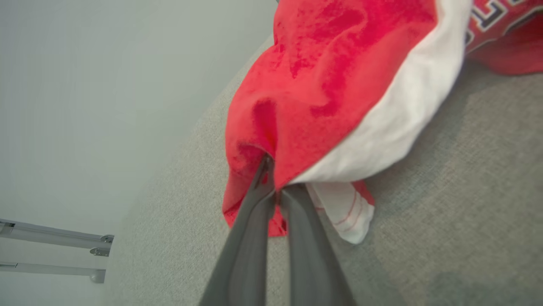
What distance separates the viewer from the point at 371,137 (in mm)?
81

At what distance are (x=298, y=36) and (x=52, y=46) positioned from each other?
1.920 ft

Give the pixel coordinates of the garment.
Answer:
(331, 85)

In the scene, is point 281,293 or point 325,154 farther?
point 281,293

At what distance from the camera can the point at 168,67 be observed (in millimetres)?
543

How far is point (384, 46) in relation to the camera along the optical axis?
0.10 metres

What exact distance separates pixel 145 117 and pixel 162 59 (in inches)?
6.73

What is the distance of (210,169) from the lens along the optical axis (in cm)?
23.8

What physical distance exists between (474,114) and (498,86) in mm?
20

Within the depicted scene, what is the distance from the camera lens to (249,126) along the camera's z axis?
0.09 metres

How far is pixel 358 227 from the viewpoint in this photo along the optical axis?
0.11 meters

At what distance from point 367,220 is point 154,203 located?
292 millimetres

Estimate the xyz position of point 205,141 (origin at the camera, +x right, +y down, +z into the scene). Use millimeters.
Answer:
(-89, -6, 279)

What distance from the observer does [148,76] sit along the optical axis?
0.53 m

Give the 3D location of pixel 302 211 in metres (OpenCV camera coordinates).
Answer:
(0.010, 0.022, 0.070)

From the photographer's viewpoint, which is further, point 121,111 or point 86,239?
point 86,239

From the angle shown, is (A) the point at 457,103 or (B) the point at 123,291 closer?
(A) the point at 457,103

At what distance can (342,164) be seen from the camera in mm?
82
